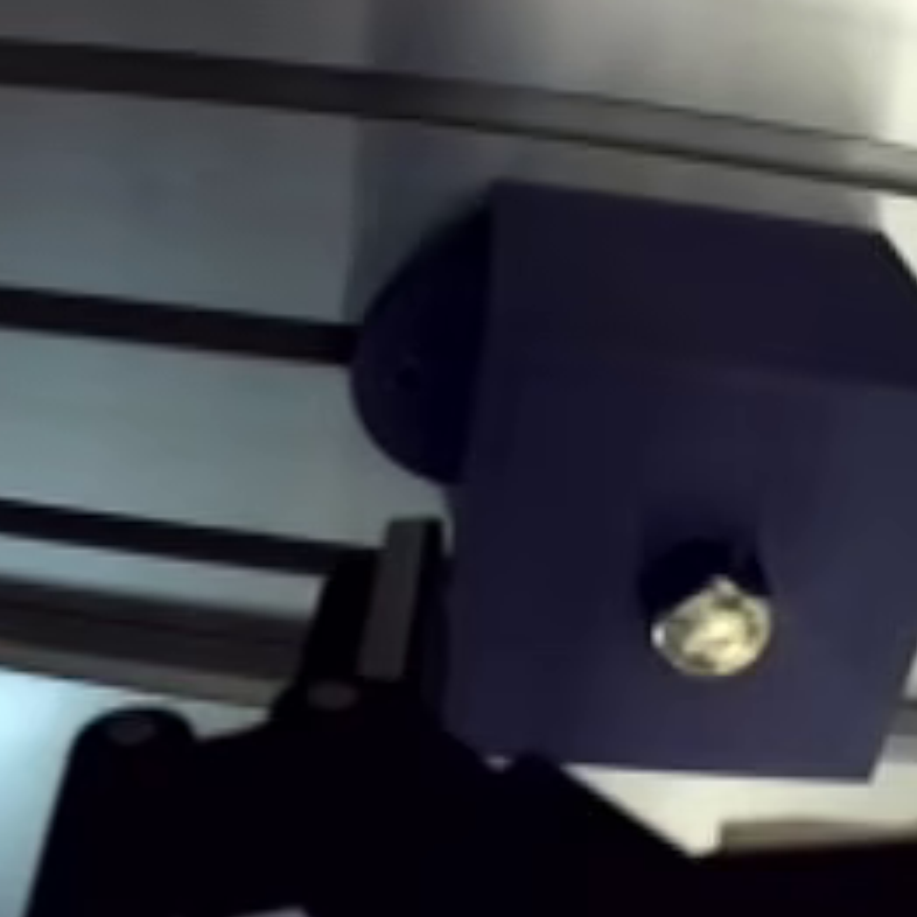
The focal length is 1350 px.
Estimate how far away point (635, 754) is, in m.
0.21
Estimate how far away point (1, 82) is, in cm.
23.1
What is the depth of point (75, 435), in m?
0.26
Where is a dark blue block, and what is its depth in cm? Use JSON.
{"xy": [698, 362], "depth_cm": 18.3}
